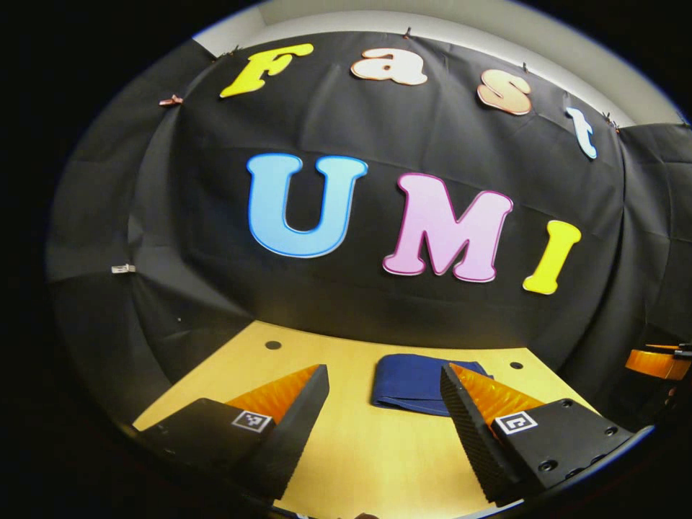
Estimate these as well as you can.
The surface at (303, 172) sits 22.6 inches from the camera.
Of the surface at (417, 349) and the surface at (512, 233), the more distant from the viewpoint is the surface at (417, 349).
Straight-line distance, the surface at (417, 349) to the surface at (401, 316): 6.9 inches.
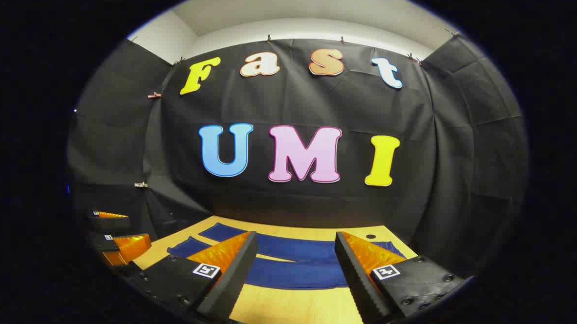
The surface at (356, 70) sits 27.5 inches from the camera.
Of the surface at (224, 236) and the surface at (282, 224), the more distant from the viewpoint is the surface at (282, 224).
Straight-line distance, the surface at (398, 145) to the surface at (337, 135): 14.3 inches.
